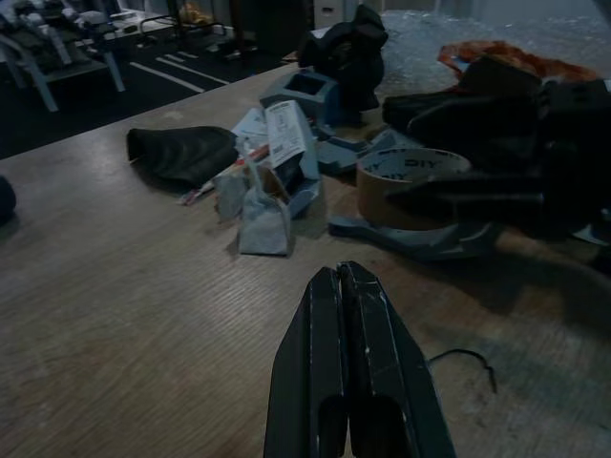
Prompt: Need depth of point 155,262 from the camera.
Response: 0.27 m

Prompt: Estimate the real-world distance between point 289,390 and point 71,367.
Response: 0.19 m

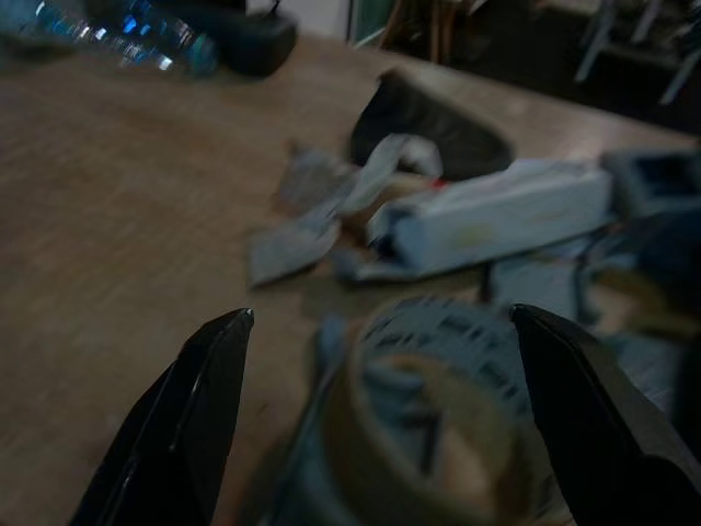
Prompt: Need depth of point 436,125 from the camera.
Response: 0.31 m

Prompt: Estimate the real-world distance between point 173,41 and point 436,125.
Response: 0.22 m

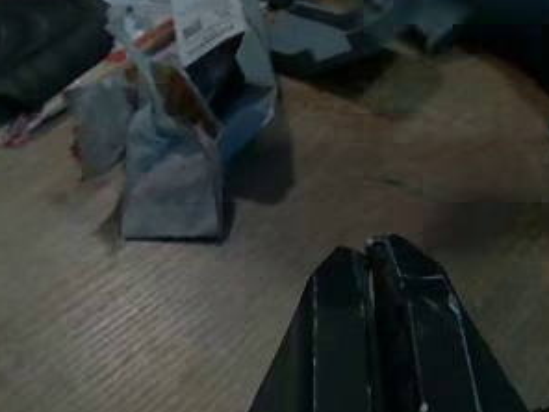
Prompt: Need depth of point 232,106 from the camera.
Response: 0.30 m

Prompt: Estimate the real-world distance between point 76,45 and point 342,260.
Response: 0.31 m

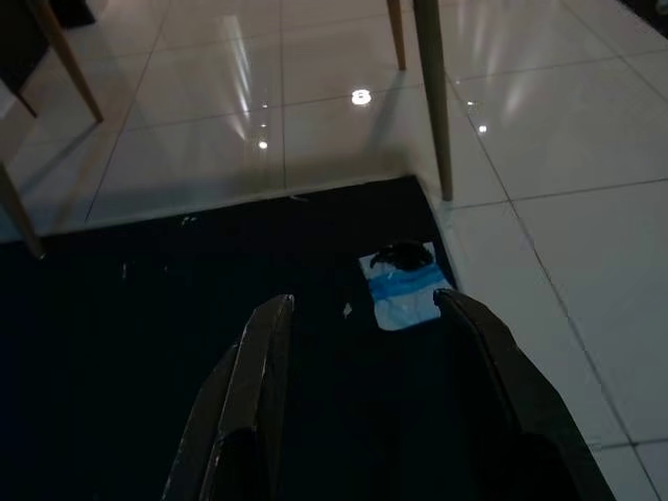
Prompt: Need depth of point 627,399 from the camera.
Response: 0.72 m

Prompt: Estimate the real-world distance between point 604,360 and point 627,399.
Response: 0.07 m

